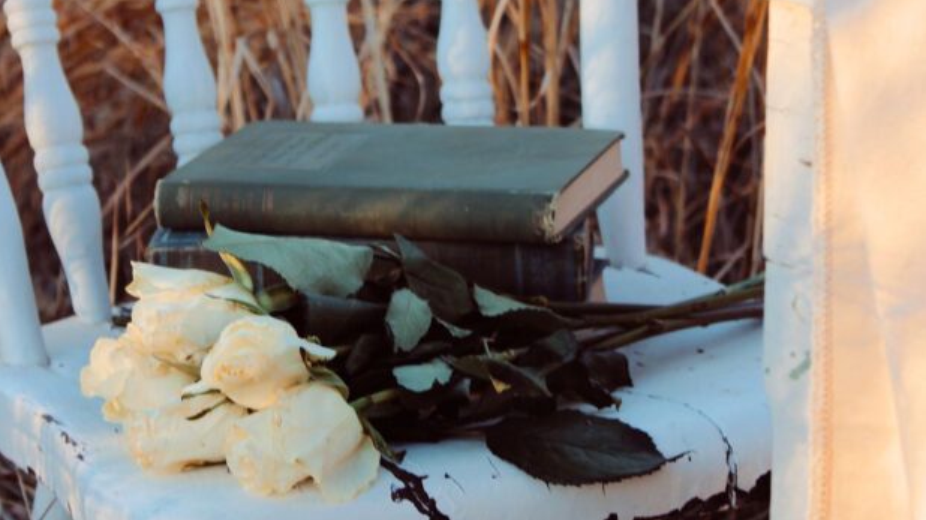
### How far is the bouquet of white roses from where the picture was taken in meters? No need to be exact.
1.2 m

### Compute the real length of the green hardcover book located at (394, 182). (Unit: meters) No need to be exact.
0.2 m

